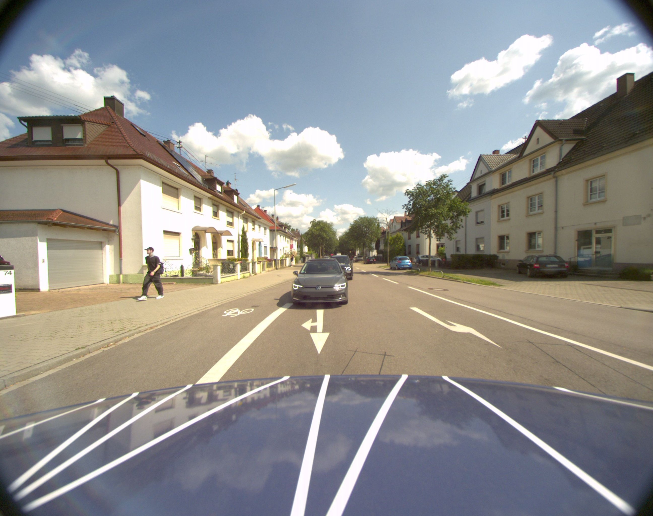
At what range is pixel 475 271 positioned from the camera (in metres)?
21.1

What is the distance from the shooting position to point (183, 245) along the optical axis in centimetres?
1489

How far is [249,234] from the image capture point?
2738cm

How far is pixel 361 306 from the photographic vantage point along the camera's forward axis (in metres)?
7.59

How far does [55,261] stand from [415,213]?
817 inches

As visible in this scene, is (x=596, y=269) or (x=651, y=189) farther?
(x=596, y=269)

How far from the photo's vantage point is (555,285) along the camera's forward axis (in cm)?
1207

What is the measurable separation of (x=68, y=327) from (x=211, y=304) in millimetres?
3334

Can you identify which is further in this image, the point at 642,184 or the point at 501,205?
the point at 501,205

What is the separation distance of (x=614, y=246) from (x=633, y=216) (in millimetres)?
1774

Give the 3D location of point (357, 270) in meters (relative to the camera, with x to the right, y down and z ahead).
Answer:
(3.29, 1.10, 25.05)

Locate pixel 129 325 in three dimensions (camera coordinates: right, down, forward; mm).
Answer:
(-4755, 1553, 5500)

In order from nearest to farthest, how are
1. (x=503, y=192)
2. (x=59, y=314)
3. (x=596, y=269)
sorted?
(x=59, y=314) < (x=596, y=269) < (x=503, y=192)

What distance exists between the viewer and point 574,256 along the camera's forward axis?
609 inches

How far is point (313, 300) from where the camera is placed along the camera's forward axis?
616 cm

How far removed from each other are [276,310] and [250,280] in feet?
25.9

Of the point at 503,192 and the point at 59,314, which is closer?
the point at 59,314

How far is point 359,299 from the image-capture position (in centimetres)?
889

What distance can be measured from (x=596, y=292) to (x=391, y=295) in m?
9.14

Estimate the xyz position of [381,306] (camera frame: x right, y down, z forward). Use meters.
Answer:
(1.77, 1.51, 7.56)

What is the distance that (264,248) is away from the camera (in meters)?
33.5

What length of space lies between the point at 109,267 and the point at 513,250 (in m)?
29.1

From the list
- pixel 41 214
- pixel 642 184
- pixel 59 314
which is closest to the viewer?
pixel 59 314
